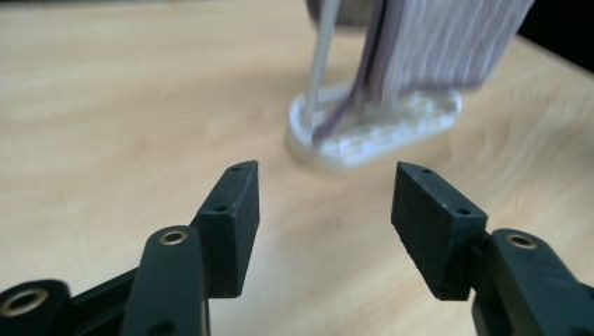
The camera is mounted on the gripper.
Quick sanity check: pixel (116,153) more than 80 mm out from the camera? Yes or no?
yes

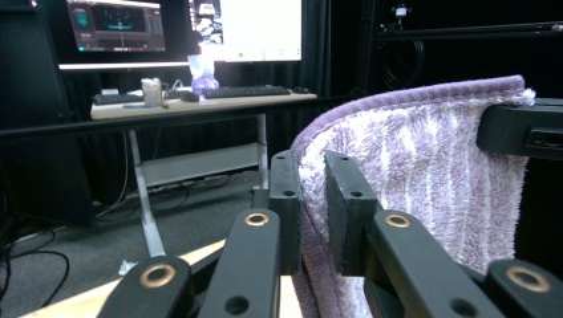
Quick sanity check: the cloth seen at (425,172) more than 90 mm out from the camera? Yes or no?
yes

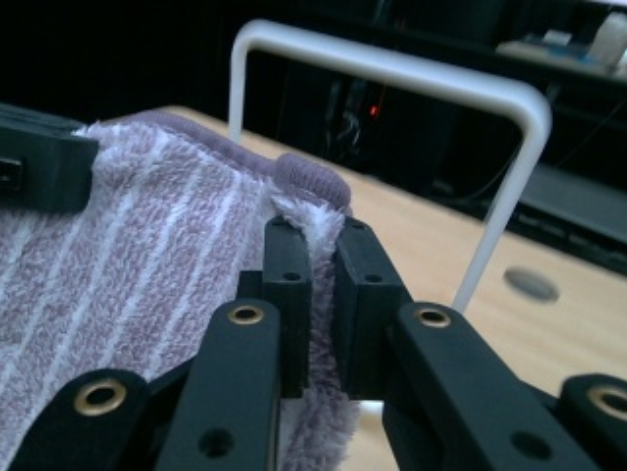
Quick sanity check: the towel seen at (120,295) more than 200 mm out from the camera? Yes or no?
no

